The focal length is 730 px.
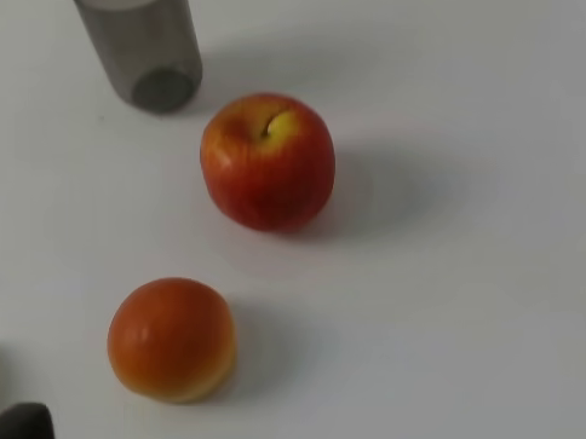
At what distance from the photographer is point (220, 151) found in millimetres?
401

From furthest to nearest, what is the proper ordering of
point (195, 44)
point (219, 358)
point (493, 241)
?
point (195, 44), point (493, 241), point (219, 358)

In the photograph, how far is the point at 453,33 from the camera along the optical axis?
534 mm

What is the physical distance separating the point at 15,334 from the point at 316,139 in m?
0.20

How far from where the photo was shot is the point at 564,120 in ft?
1.57

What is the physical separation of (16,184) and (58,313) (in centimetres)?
10.4

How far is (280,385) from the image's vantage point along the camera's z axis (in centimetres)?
39.1

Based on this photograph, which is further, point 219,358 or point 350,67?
point 350,67

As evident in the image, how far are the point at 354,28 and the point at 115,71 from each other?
17.8 centimetres

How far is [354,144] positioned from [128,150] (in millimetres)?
150

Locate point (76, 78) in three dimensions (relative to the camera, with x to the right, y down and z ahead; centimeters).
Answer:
(-15.4, -10.1, 53.2)

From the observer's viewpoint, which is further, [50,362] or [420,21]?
[420,21]

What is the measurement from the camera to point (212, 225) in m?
0.45

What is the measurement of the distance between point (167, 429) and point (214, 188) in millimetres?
133

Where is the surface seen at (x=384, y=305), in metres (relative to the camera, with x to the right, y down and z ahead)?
(0.052, 0.049, 0.413)

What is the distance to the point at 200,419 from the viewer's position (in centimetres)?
38.5

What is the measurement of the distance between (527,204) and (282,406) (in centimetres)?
19.4

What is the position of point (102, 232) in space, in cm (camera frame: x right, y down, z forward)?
(-11.8, 0.8, 45.5)

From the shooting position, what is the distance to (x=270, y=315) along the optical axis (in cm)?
41.5

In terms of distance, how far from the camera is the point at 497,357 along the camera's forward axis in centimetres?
39.1

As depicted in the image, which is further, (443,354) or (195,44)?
(195,44)

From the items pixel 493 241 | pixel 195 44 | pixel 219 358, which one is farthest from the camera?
pixel 195 44

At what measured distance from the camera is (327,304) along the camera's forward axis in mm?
417
